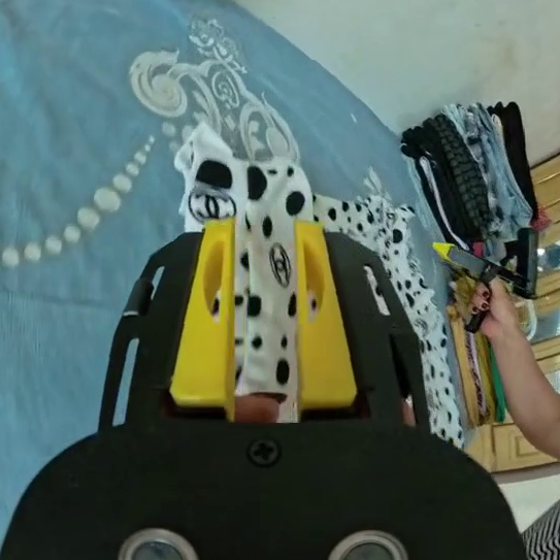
Q1. Camera-wise, point 46,69 or point 29,383, which is closer?
A1. point 29,383

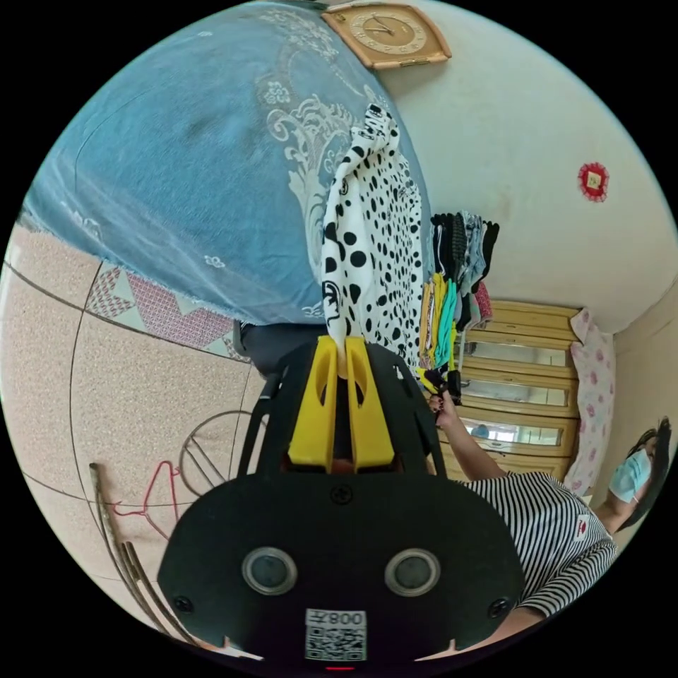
Q2. Camera-wise, point 237,233 or point 184,362, which is closer?
A2. point 237,233

